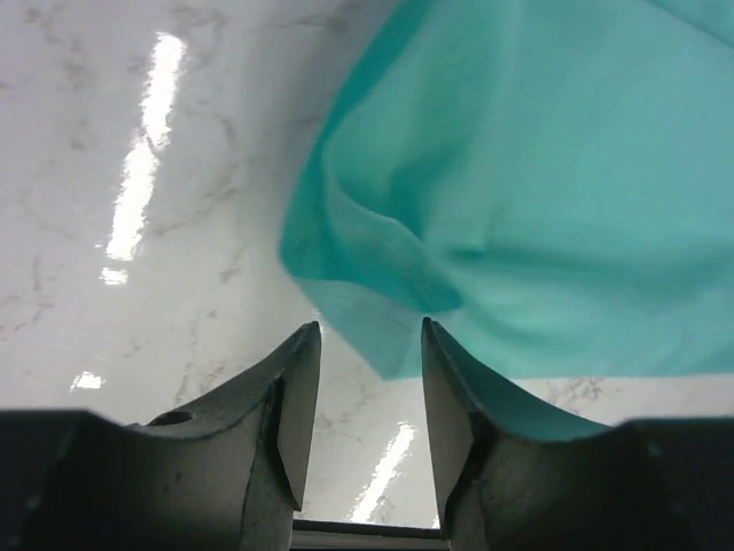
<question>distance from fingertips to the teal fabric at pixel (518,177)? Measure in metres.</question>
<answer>Around 0.107 m, I'd say.</answer>
